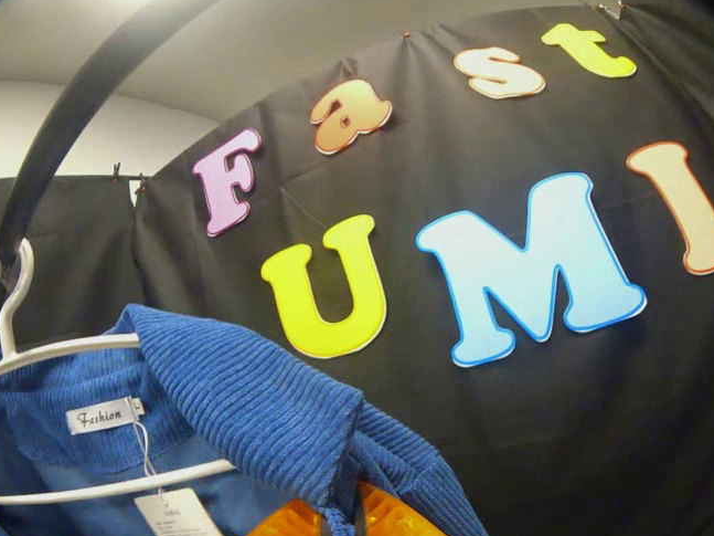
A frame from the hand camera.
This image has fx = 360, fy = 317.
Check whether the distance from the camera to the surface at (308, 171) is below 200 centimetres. yep
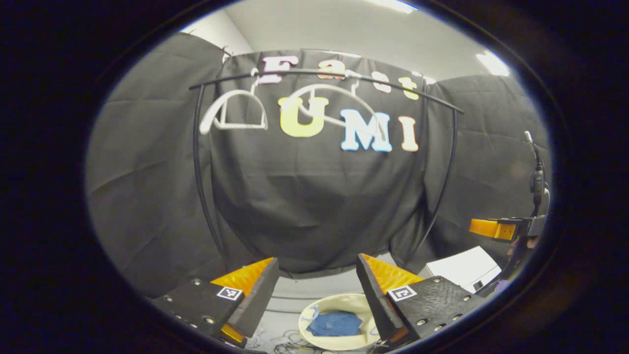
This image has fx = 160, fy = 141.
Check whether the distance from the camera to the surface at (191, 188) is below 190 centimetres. yep
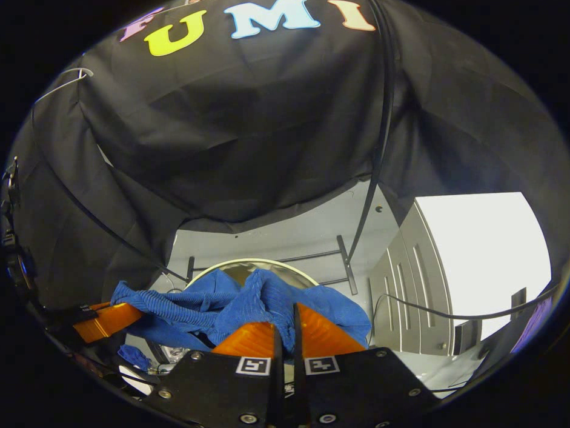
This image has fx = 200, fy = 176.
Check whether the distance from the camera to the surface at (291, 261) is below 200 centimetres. yep
